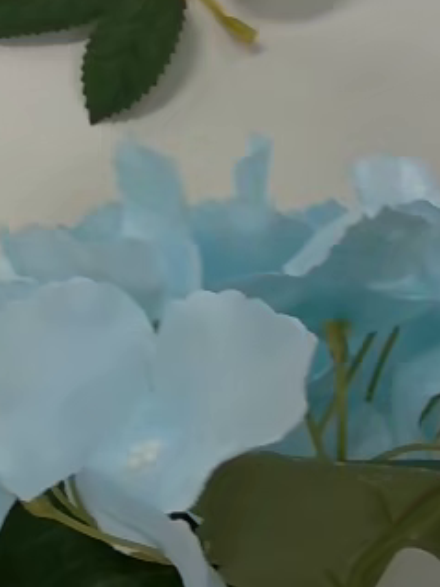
Camera distance of the surface at (x=383, y=109)?
Options: 0.114 meters | 0.222 meters
-> 0.222 meters
Camera distance of the surface at (x=356, y=13)?
Options: 0.229 meters | 0.460 meters
-> 0.229 meters
Camera distance of the surface at (x=151, y=8)?
Options: 0.228 meters | 0.025 meters | 0.052 meters | 0.109 meters
-> 0.228 meters
Camera distance of the surface at (x=271, y=57)?
Options: 0.391 meters | 0.228 meters
-> 0.228 meters
